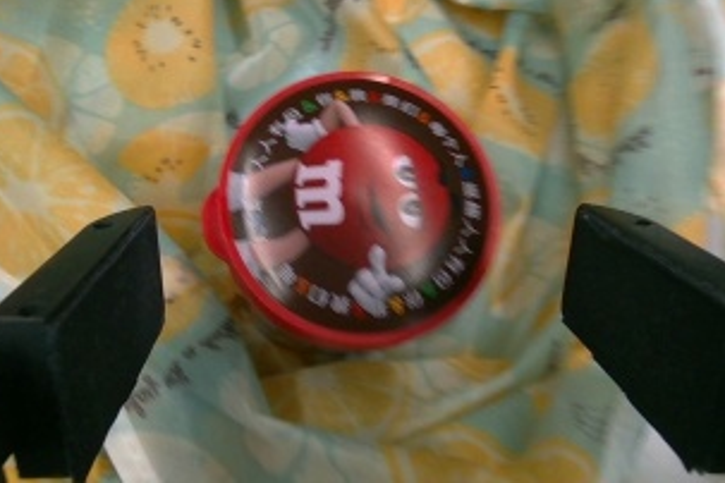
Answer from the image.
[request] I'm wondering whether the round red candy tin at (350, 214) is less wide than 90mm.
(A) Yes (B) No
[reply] (A) Yes
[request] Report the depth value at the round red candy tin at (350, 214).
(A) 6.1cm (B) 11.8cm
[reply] (B) 11.8cm
